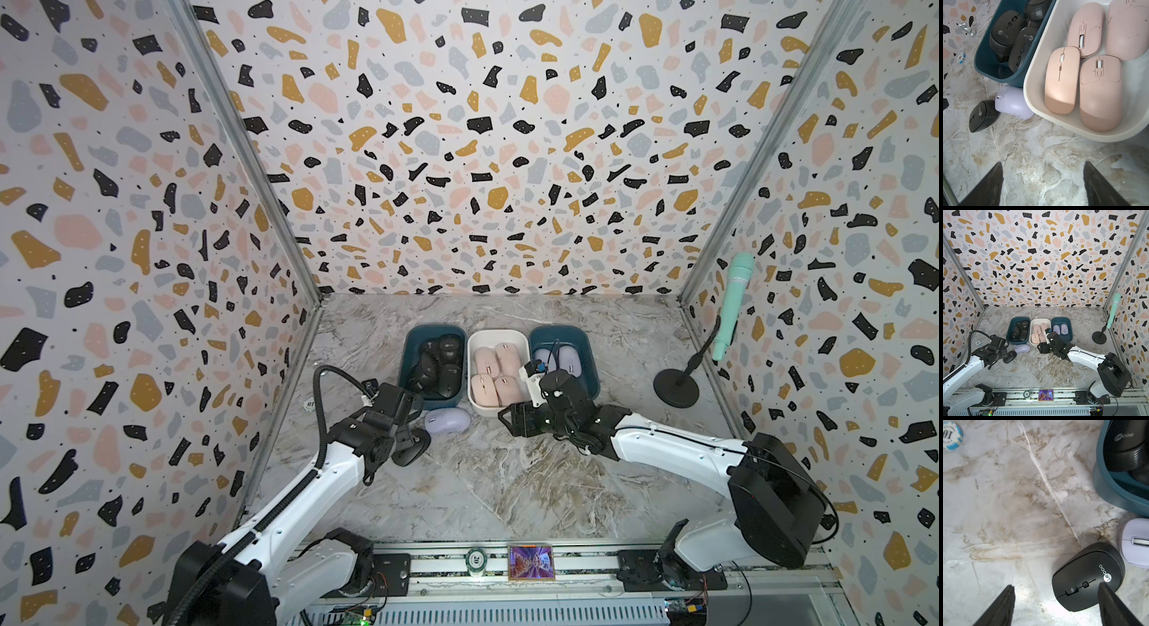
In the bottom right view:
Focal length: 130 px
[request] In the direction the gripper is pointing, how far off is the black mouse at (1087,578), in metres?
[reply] 0.043 metres.
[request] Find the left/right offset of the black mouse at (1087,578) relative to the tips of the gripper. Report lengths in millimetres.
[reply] 39 millimetres to the right.
